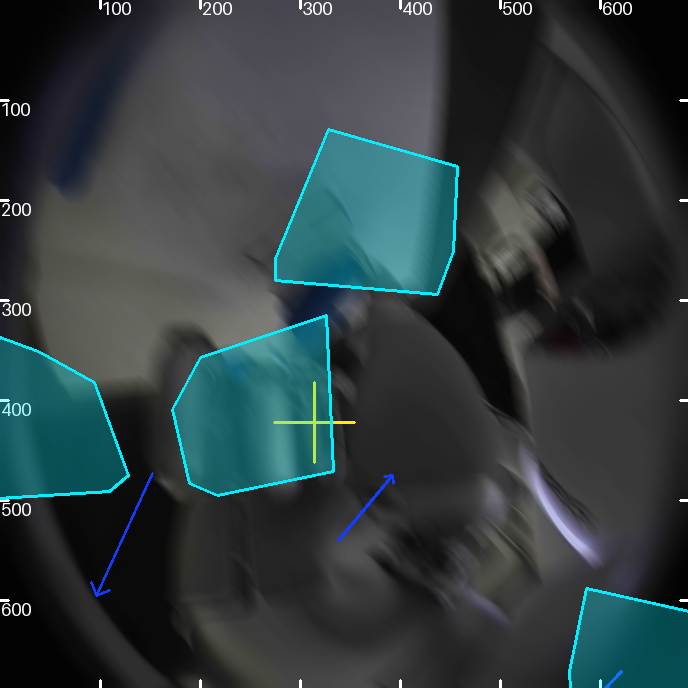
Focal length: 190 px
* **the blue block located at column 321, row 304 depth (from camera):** 4.8 inches
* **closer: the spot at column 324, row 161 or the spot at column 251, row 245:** the spot at column 324, row 161
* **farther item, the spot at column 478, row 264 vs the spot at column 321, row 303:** the spot at column 478, row 264
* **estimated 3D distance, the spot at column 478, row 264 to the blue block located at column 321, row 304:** 60.4 inches
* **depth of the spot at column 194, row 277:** 3.9 inches
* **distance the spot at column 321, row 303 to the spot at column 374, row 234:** 2.6 inches
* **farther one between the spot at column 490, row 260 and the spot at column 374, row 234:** the spot at column 490, row 260
